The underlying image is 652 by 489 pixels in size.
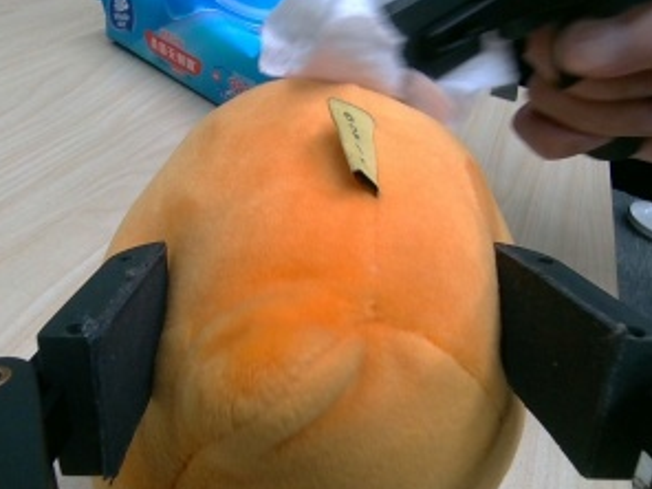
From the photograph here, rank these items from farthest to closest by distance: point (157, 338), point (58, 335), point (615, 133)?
point (615, 133) > point (157, 338) > point (58, 335)

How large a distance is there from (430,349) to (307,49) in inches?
3.23

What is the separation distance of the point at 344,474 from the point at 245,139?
0.206 feet

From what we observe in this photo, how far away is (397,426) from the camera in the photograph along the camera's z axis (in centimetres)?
7.3

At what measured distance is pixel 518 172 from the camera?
324 mm

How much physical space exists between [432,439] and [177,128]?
0.864 ft

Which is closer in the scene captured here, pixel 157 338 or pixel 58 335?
pixel 58 335

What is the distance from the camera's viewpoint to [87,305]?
0.068 m

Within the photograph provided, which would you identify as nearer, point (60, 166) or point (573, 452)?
point (573, 452)

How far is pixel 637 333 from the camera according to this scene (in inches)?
2.77

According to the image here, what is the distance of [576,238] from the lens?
0.282 m

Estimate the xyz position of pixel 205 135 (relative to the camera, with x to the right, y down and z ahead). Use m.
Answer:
(-0.026, -0.024, 0.102)

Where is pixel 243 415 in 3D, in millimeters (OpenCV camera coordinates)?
(-12, 25, 69)

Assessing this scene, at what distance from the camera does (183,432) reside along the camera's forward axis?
7.4cm

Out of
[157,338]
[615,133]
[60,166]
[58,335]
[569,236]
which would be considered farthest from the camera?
[569,236]

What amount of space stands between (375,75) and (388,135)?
3.7cm

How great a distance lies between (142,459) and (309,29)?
0.104 m

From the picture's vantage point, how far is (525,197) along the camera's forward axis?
0.999 feet

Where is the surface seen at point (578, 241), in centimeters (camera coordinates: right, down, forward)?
(14.0, -0.2, 28.0)

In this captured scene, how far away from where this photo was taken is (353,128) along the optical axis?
0.090 meters

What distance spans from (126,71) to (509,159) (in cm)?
27.8

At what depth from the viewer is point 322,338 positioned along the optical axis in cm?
7.2

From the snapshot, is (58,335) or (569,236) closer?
(58,335)
